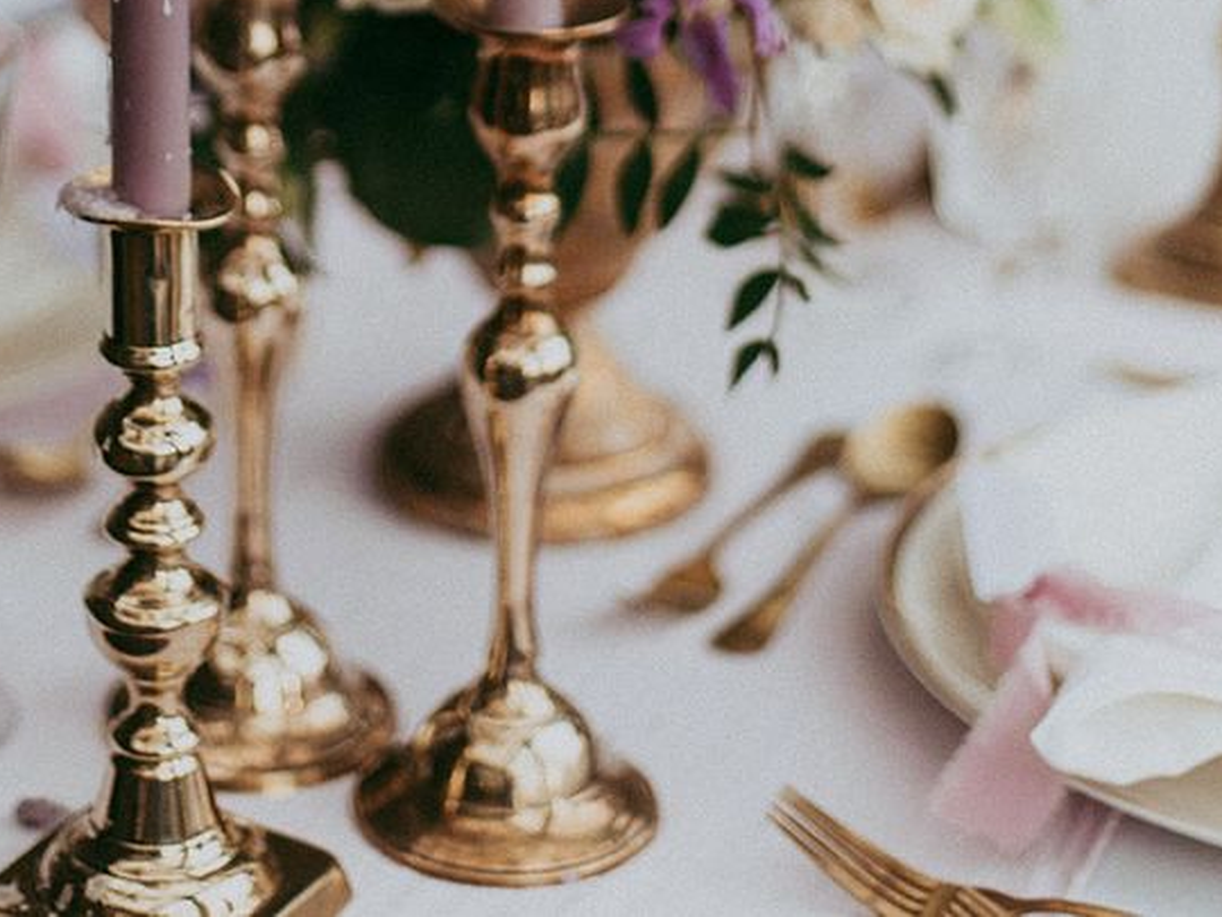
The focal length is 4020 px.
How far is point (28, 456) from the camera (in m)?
1.23
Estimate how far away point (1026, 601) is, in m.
1.06
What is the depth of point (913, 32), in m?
1.12
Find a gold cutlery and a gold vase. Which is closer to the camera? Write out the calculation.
Gold cutlery: pixel (904, 879), depth ≈ 100.2 cm
Gold vase: pixel (607, 406), depth ≈ 122.1 cm
Comparison: 100.2 < 122.1
Closer to the camera: gold cutlery
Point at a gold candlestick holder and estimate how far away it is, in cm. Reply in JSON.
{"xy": [519, 397], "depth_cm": 101.5}
